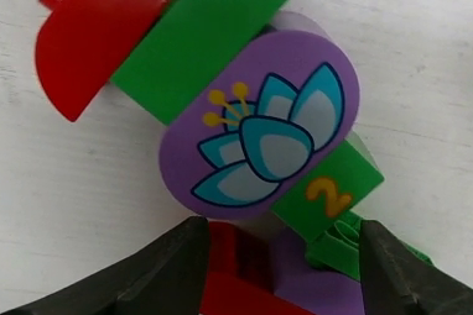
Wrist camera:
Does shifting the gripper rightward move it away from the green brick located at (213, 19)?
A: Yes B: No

A: Yes

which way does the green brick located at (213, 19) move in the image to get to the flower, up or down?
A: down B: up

A: down

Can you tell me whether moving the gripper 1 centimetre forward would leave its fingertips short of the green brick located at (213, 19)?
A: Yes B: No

A: Yes

